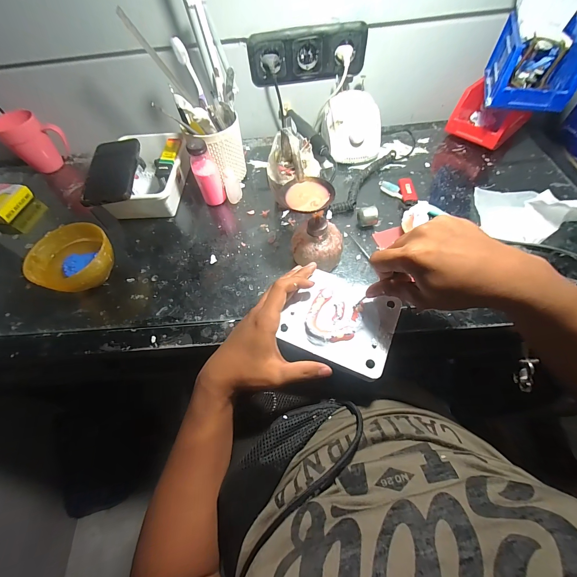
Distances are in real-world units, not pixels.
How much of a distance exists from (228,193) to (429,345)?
0.46 metres

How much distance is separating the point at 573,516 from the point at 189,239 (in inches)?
20.78

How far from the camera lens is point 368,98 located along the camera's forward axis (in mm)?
532

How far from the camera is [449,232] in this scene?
251 mm

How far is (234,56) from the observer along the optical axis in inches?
19.83

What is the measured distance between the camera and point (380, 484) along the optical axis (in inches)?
10.14

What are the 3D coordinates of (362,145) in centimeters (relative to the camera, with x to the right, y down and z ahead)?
(14.0, -27.2, 51.5)

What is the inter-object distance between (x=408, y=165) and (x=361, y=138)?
0.11 m

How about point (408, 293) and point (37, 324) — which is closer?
point (408, 293)

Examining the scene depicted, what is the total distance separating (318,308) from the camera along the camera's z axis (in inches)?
13.64

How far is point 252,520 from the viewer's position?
0.29 metres

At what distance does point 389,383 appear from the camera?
0.41m

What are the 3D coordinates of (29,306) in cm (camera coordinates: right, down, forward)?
(-39.5, 2.8, 41.2)

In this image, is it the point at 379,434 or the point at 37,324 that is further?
the point at 37,324

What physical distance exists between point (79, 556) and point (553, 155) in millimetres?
1597

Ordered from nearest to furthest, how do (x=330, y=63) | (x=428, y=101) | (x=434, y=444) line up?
(x=434, y=444) → (x=330, y=63) → (x=428, y=101)

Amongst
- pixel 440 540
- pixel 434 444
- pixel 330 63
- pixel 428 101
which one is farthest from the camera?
pixel 428 101

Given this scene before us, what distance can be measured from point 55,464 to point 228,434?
2.809 feet

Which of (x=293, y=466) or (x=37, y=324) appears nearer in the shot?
(x=293, y=466)

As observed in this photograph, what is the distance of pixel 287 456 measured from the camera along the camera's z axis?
0.31 m

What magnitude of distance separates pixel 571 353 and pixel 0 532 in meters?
1.22

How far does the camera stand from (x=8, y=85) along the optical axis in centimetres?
52.2

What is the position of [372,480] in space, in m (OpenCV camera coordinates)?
(0.081, 0.186, 0.261)
